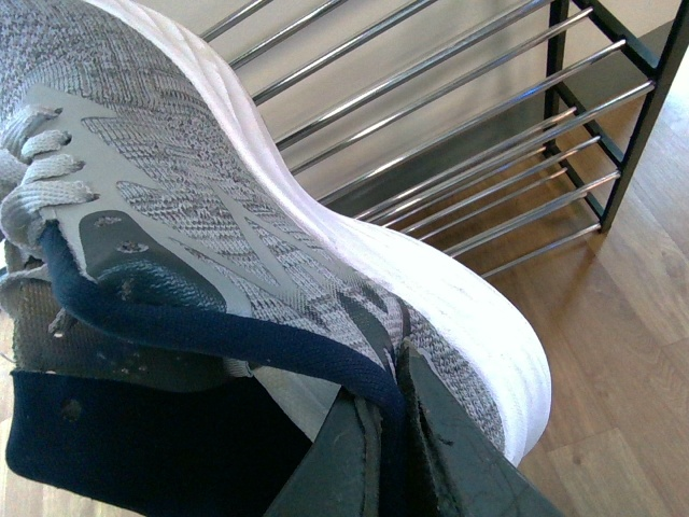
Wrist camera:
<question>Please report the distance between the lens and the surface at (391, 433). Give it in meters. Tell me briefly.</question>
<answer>From the lens, the surface at (391, 433) is about 0.077m away.</answer>
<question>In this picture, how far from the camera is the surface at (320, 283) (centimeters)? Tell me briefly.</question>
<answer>The distance between the lens and the surface at (320, 283) is 9.5cm.</answer>
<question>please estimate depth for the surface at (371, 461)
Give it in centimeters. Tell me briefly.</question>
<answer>The depth of the surface at (371, 461) is 6.3cm.</answer>
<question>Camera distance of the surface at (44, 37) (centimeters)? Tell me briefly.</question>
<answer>Seen from the camera, the surface at (44, 37) lies at a depth of 13.7cm.</answer>
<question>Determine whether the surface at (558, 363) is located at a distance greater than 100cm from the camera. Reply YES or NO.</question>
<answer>NO</answer>
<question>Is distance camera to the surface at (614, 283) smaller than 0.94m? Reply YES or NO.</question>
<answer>YES</answer>
